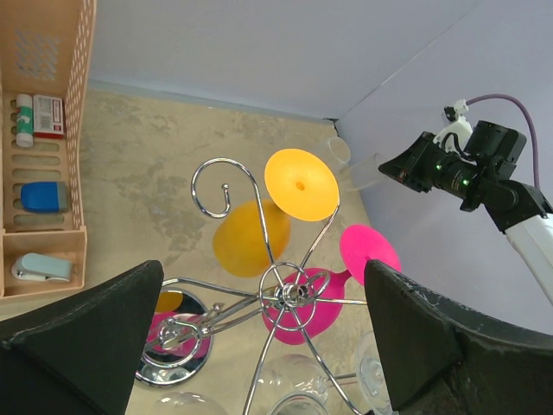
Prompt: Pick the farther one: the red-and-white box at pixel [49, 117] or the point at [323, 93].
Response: The point at [323, 93] is the more distant one.

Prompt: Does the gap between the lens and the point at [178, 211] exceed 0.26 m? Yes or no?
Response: Yes

